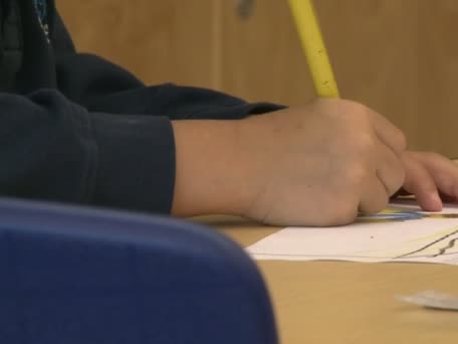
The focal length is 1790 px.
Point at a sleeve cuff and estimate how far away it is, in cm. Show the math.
Position in the image: (135, 162)
Opposite edges: (125, 115), (145, 211)
Apparent size = √((145 - 125)² + (211 - 115)²) = 98 px
Physical size ≈ 6.4 cm
Distance from the camera = focal length × physical size / apparent size = 1790 × 6.4 / 98 = 116.9 cm
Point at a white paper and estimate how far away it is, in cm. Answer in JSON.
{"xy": [383, 238], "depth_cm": 109.9}
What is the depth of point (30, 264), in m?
0.627
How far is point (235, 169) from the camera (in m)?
1.206
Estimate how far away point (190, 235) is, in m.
0.622
